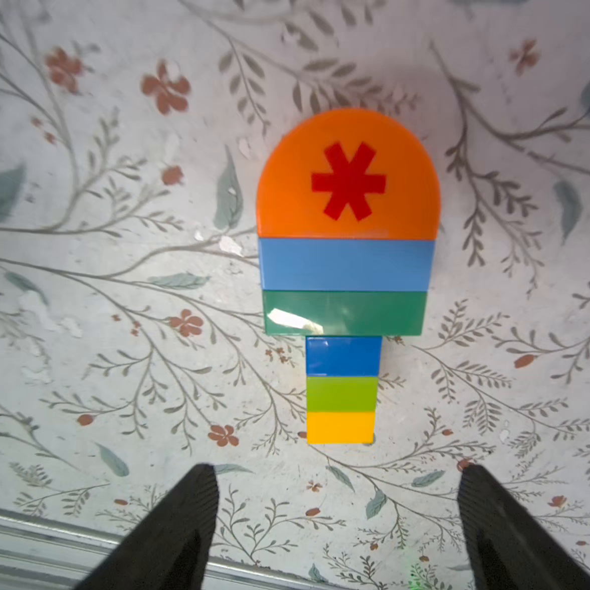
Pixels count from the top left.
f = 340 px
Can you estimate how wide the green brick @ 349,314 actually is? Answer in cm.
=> 1.6 centimetres.
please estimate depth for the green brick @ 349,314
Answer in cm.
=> 12.6 centimetres.
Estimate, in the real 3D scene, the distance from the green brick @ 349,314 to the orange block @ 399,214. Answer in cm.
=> 3.8 centimetres.
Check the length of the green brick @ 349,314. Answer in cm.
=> 5.9 centimetres.
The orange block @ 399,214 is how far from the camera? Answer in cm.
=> 11.3 centimetres.
